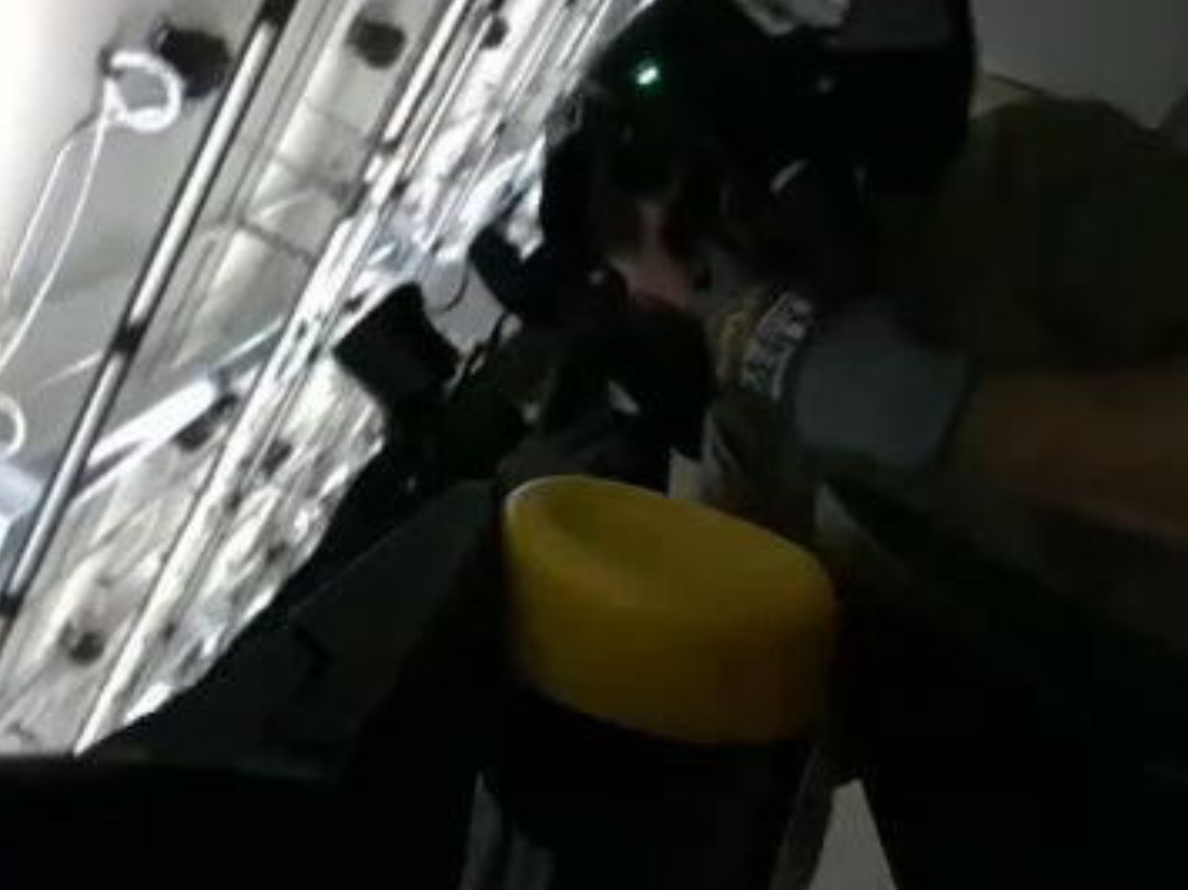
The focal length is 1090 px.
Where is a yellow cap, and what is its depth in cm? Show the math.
Location: (670, 603)
Edge pixels: (511, 585), (832, 649)
Size in the image = sqrt((832 - 511)^2 + (649 - 585)^2) = 327 px
True size ≈ 2.7 cm
Depth = focal length * true size / size in the image = 1090 * 2.7 / 327 = 9.0 cm
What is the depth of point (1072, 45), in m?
2.698
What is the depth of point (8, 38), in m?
3.142
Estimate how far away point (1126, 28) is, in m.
2.642
